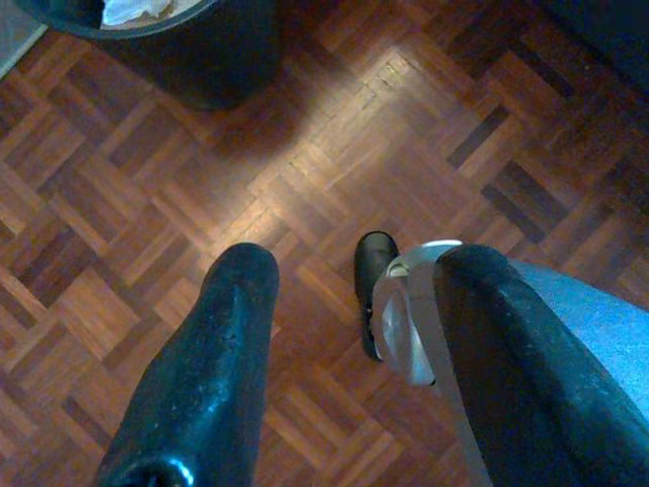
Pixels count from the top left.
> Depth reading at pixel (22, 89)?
0.675m
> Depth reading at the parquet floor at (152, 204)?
0.662m
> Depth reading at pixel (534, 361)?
0.062m
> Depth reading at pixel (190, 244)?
0.658m
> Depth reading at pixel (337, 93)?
0.651m
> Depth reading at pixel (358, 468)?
0.638m
